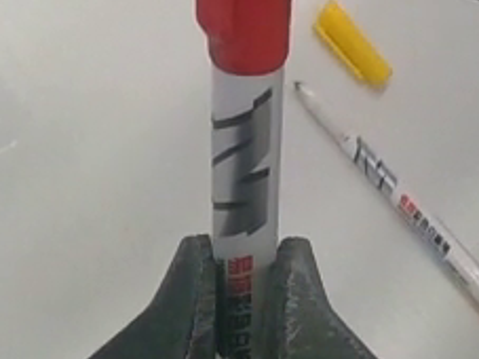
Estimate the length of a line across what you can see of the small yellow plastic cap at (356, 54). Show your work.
Physical span ≈ 4.4 cm
Edges: (319, 8), (385, 88)
Span in the image = √((385 - 319)² + (88 - 8)²) = 104 px
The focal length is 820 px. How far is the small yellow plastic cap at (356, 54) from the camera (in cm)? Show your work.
Depth = focal length · physical span / span in the image = 820 · 4.4 / 104 = 34.7 cm
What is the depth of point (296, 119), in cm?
33.2
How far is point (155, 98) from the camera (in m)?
0.306
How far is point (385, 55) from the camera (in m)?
0.366
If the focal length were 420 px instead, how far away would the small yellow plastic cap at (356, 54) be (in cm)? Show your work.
Depth = focal length · physical span / span in the image = 420 · 4.4 / 104 = 17.8 cm
